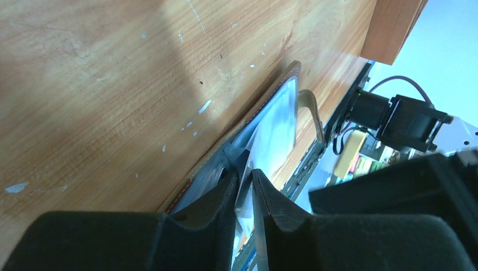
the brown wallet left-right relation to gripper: Right
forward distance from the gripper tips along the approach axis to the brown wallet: 8 centimeters
